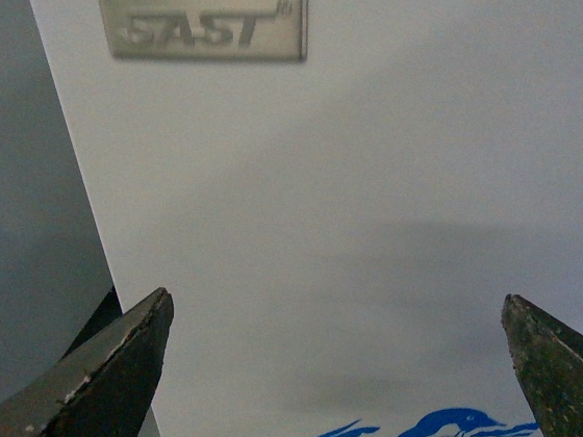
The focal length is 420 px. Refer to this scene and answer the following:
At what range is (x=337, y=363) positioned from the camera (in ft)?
0.762

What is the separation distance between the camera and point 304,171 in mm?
174

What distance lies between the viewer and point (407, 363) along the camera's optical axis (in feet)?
0.744

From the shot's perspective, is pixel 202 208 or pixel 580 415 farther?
pixel 202 208

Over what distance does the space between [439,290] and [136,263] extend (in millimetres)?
150

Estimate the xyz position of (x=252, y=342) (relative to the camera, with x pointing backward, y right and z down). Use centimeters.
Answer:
(-23.1, -2.2, 6.9)

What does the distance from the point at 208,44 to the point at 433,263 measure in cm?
13.3

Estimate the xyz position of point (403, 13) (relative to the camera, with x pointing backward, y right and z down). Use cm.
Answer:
(-14.1, 3.8, -7.1)

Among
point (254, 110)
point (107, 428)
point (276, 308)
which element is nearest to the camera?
point (107, 428)

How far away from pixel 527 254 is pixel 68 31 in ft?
0.682

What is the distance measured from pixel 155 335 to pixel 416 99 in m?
0.122

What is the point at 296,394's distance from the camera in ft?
0.805

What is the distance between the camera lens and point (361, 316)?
0.211 metres

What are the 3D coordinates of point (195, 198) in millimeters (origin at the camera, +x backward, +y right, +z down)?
(-187, -43, -9)

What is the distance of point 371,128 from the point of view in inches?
6.39

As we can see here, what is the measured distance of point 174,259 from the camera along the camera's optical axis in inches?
8.13

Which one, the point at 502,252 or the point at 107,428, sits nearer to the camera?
the point at 107,428

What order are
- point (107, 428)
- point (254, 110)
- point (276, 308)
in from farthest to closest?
1. point (276, 308)
2. point (254, 110)
3. point (107, 428)

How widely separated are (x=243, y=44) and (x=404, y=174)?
8.1cm

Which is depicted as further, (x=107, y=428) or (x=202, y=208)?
(x=202, y=208)

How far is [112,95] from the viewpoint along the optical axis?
0.164 meters

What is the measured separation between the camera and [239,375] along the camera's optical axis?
0.246 metres
